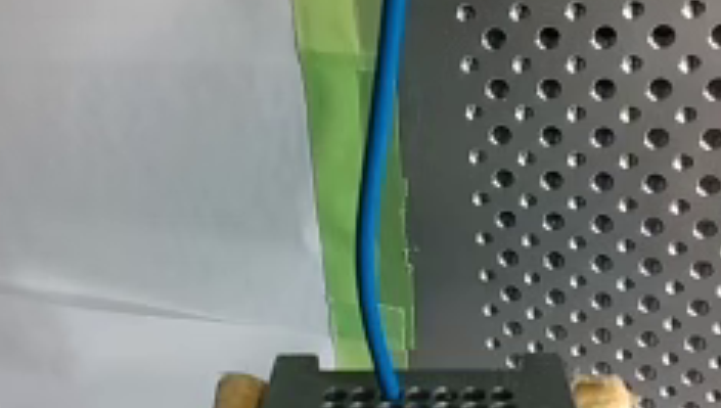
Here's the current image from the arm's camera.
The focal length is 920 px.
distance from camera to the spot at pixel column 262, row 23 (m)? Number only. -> 0.379
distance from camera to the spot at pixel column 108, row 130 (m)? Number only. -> 0.444
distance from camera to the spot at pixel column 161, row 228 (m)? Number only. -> 0.467
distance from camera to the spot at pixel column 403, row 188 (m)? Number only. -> 0.400
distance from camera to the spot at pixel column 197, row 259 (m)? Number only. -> 0.468
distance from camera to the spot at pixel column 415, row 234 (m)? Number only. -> 0.411
